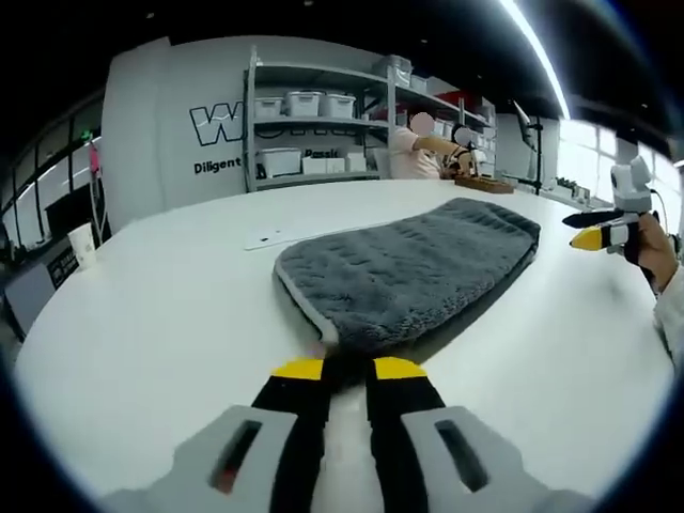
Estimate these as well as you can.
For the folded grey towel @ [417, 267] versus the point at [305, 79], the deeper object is the point at [305, 79].
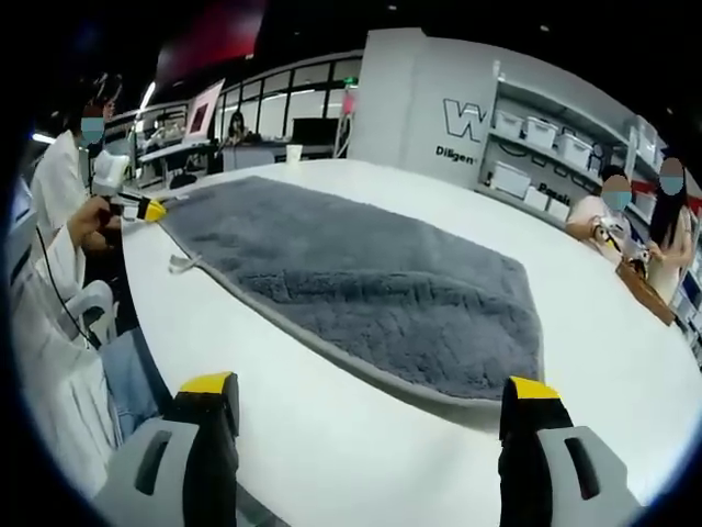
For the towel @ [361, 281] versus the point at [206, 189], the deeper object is the point at [206, 189].
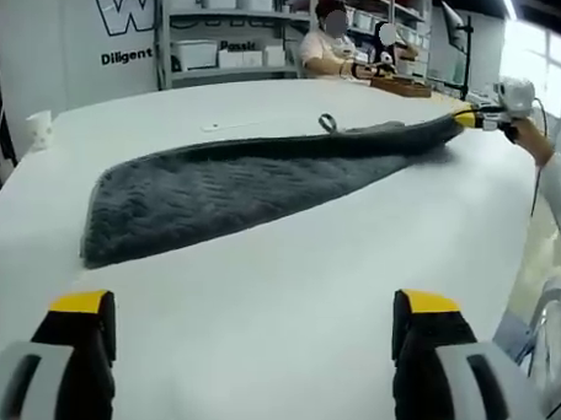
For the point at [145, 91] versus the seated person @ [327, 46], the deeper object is the point at [145, 91].
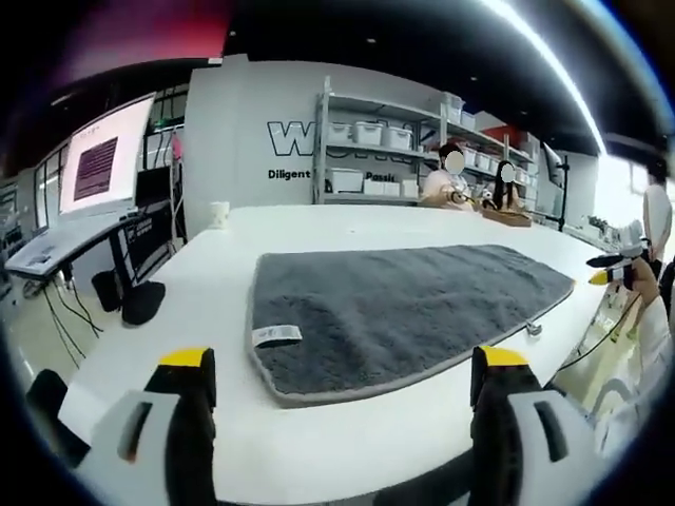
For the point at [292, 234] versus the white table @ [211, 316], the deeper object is the point at [292, 234].
